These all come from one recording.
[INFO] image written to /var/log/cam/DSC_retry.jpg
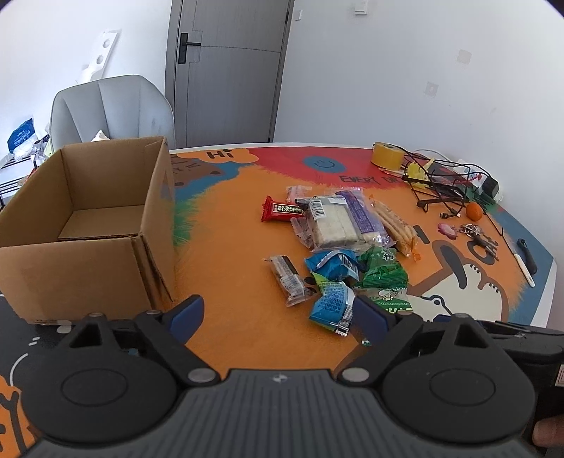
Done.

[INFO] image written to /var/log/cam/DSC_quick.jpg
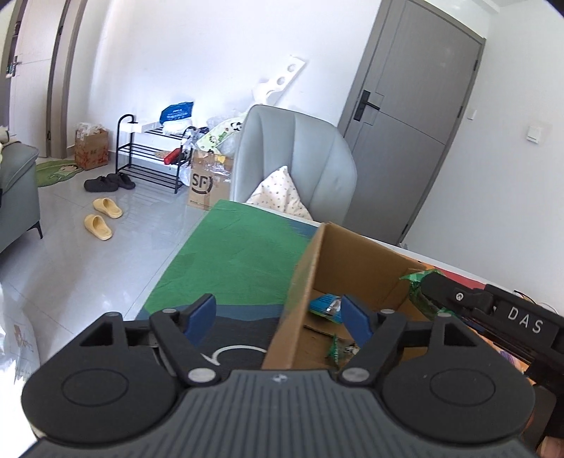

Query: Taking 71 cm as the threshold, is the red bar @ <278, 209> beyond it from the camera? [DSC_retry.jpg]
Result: no
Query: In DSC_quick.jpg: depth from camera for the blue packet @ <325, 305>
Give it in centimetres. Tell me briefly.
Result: The blue packet @ <325, 305> sits 28.5 cm from the camera.
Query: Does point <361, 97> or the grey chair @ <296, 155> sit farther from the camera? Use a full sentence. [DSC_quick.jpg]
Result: When point <361, 97> and the grey chair @ <296, 155> are compared by camera distance, the farther is point <361, 97>.
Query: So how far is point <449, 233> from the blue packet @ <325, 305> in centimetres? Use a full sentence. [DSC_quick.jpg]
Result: Going straight from point <449, 233> to the blue packet @ <325, 305> covers 157.8 cm.
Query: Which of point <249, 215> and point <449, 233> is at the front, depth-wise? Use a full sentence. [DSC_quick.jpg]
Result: Between point <249, 215> and point <449, 233>, the lens is nearest to point <249, 215>.
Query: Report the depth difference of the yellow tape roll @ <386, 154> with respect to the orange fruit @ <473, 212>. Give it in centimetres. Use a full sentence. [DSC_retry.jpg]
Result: Relative to the orange fruit @ <473, 212>, the yellow tape roll @ <386, 154> is further back by 12.5 cm.
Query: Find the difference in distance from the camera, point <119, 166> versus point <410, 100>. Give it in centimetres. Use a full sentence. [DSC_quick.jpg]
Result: The difference in camera distance, point <119, 166> minus point <410, 100>, is 41.4 cm.
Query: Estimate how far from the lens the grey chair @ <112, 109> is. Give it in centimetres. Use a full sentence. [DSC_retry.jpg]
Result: Looking through the camera, the grey chair @ <112, 109> is about 70.3 cm away.
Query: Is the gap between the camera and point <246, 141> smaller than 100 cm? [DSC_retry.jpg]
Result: no
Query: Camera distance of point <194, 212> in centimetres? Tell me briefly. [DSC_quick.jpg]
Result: From the lens, point <194, 212> is about 177.1 cm away.
